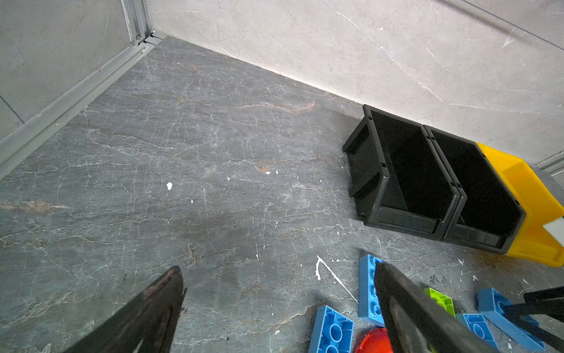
> I want the one farther from the camera, the spot at pixel <212, 297> or the spot at pixel <133, 133>. Tell me briefly.
It's the spot at pixel <133, 133>.
> I want the one farther from the camera, the spot at pixel <374, 309> or the spot at pixel <170, 77>. Tell me briefly.
It's the spot at pixel <170, 77>.
> I want the one farther from the camera, the spot at pixel <107, 223> or the spot at pixel <489, 237>. Tell me briefly.
It's the spot at pixel <489, 237>.
> I'm wondering how far the spot at pixel <489, 237> is from the spot at pixel <170, 77>. [millimeters] No need to be exact. Tell me briefly.
~572 millimeters
> How far does the camera sit from the spot at pixel <420, 179>? [millimeters] No need to be exact. Tell me briefly.
Its depth is about 319 millimeters.
> Estimate, in the real 3D scene, the distance from the spot at pixel <420, 179> to the spot at pixel <133, 133>. [millimeters] No need to be exact. Tell me briefly.
Just about 435 millimeters.
